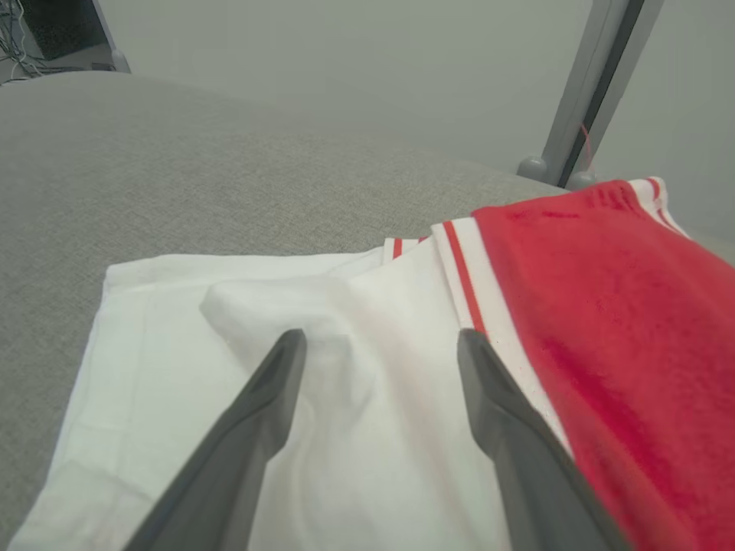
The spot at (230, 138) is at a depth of 10.7 inches.
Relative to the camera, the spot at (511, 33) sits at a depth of 18.2 inches.
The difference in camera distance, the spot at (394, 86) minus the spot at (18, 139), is 12.1 inches.
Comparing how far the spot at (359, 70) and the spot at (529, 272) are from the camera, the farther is the spot at (359, 70).
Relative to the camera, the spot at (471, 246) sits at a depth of 5.2 inches.
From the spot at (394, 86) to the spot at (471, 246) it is 20.5 inches.
